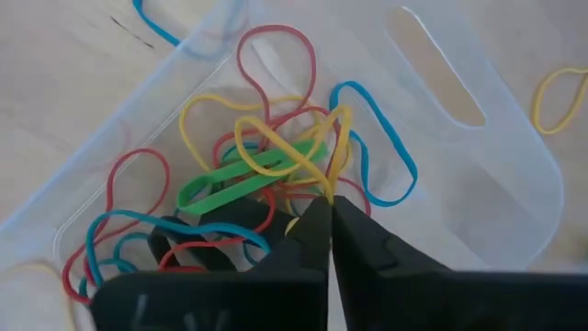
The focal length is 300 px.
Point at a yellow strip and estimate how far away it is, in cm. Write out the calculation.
Location: (566, 70)
Edges: (548, 134), (567, 67)
Size in the image = √((567 − 548)² + (134 − 67)²) = 70 px
True size ≈ 4.4 cm
Depth = focal length × true size / size in the image = 300 × 4.4 / 70 = 18.9 cm
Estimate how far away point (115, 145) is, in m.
0.143
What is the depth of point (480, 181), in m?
0.196
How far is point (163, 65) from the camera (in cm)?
14.2
